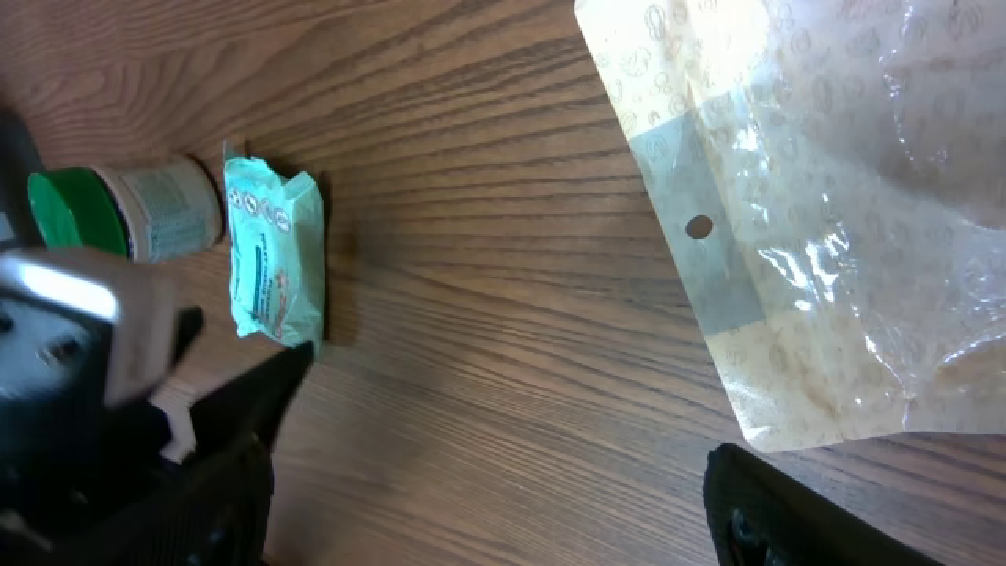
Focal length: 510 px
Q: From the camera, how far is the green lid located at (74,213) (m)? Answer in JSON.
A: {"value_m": 0.281}
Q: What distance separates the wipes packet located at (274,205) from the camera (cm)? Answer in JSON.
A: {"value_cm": 27.8}
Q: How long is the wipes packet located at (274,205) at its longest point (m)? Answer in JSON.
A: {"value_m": 0.100}
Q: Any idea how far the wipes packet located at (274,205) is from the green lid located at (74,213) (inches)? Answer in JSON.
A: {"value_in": 4.5}
